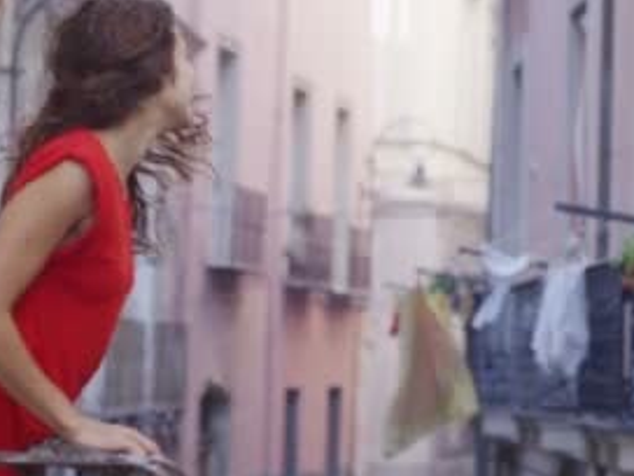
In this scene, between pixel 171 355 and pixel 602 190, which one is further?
pixel 171 355

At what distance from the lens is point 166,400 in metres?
27.4

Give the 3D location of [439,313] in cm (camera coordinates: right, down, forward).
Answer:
(129, 80, 2872)

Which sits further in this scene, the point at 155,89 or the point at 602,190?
the point at 602,190

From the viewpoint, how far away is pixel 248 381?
107 feet

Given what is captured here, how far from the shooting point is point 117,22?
14.4 feet

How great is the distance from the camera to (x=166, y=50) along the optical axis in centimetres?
444

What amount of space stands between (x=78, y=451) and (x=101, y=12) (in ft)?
2.37

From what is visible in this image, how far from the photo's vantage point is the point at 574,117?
901 inches

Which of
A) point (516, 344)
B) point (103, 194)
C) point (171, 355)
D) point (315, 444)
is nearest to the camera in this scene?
point (103, 194)

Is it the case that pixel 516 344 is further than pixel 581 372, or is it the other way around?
pixel 516 344

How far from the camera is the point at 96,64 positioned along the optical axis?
14.4 ft

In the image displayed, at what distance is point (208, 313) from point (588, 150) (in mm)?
9210

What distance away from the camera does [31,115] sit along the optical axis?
15.2 ft

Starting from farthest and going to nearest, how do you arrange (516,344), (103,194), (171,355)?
(171,355) > (516,344) > (103,194)

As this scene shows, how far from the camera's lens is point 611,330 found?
1679cm

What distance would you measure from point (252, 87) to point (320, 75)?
405 centimetres

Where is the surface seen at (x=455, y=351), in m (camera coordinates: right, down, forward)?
(1.41, 1.15, 27.63)

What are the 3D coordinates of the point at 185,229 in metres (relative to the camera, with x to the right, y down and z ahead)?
(-1.39, -0.09, 28.81)

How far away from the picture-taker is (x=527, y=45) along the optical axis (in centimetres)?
2652

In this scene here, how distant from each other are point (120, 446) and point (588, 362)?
44.7ft

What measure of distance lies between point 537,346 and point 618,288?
1663mm

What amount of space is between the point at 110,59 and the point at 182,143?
0.29 metres
